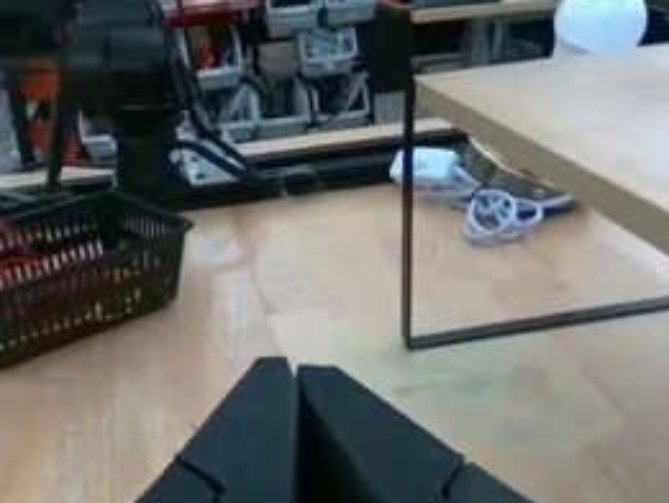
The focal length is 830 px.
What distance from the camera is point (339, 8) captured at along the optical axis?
2074 mm

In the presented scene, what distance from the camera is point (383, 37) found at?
7.136ft

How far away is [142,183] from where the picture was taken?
665 mm

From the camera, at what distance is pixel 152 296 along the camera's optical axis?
0.51m

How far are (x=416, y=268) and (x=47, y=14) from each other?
10.91 inches

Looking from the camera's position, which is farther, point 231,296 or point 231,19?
point 231,19

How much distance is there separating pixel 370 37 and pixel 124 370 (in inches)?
72.49

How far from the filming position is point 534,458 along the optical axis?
0.37 m

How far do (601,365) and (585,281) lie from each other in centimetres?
9.8

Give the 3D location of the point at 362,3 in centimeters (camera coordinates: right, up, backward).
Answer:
(6.2, 61.3, -208.9)

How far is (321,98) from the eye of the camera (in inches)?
86.70

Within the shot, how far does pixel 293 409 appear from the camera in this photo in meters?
0.09

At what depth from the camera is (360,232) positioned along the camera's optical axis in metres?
0.62

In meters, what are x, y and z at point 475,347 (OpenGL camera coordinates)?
(0.072, -0.051, -0.458)

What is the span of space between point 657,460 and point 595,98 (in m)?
0.15

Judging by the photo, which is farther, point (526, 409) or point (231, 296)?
point (231, 296)

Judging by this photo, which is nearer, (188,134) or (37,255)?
(37,255)

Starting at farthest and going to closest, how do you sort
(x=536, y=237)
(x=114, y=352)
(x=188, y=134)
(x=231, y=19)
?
(x=231, y=19) > (x=188, y=134) > (x=536, y=237) > (x=114, y=352)

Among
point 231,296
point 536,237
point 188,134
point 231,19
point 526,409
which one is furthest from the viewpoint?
point 231,19

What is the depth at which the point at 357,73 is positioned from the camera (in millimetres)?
2196

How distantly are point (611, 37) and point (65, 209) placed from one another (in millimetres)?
383

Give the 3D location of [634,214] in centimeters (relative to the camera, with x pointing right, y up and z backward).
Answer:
(8.1, 1.0, -24.4)

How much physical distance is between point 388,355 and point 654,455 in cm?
13.8
